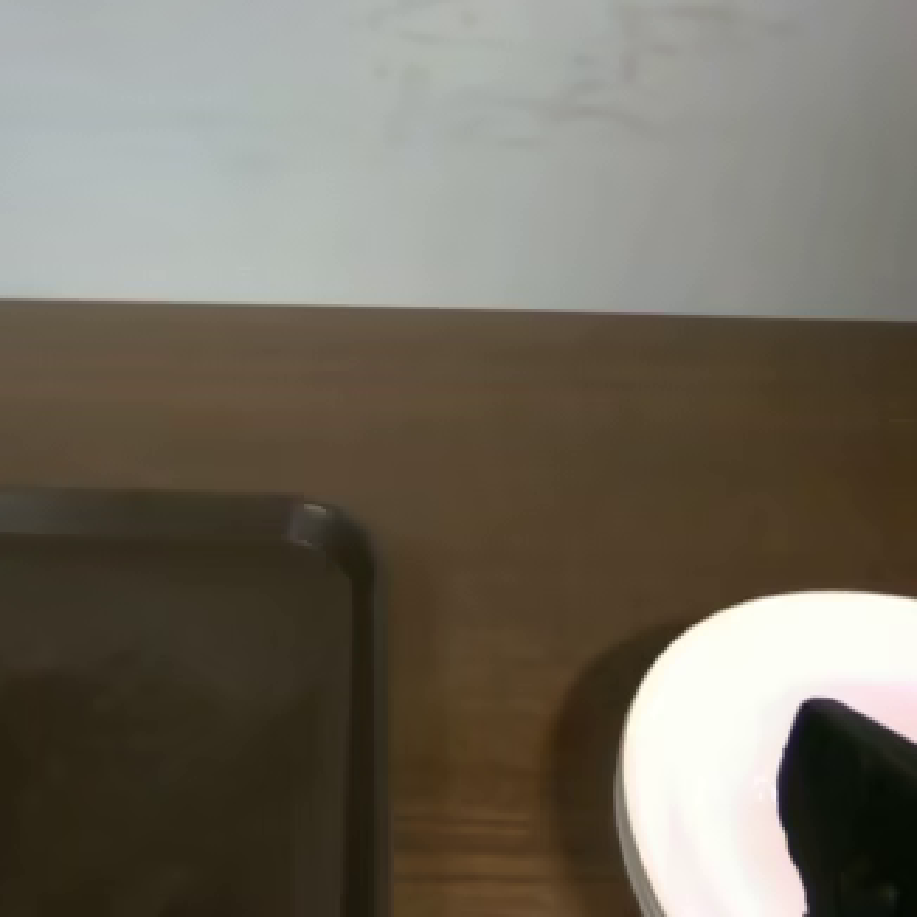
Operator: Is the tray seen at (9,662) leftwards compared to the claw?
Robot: Yes.
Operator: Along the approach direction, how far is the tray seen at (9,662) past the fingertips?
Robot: 193 mm.
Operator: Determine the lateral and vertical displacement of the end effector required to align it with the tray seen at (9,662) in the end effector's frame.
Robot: Left: 123 mm, then down: 154 mm.
